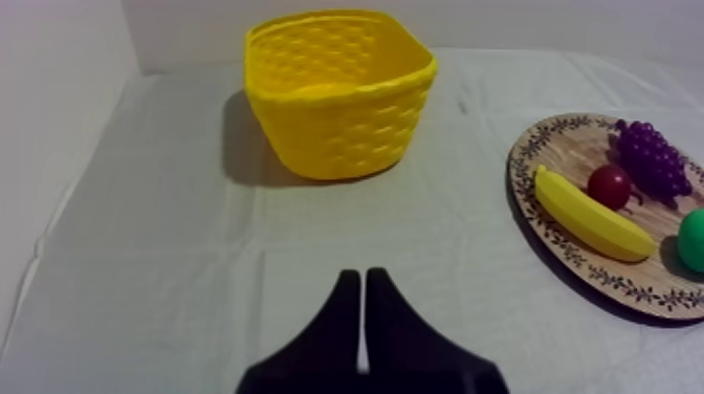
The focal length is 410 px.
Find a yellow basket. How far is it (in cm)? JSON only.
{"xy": [341, 68], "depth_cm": 55.3}
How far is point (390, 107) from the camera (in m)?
0.364
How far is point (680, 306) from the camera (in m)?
0.272
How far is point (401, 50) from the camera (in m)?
0.452
